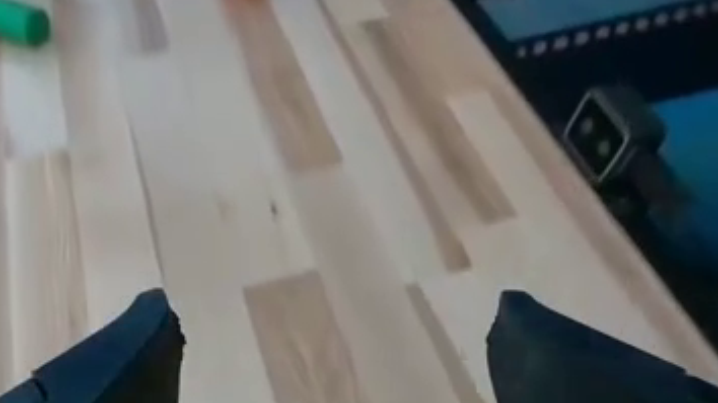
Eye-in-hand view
Estimate, in the real 3D scene, the distance from the point at (92, 215) to the point at (138, 73). Answer: 13.5cm
i need the depth for the point at (323, 142) Answer: 44.8cm
In the actual world, the point at (74, 377) is how far from the point at (323, 142)? Answer: 38.3cm
Who is nearer to the camera, the point at (534, 39) or the point at (92, 215)? Answer: the point at (92, 215)
What margin of depth does the point at (138, 73) have over the point at (244, 300)? Answer: 11.3cm
How far is it from the point at (244, 300) over to the point at (534, 39)? Answer: 163.5cm
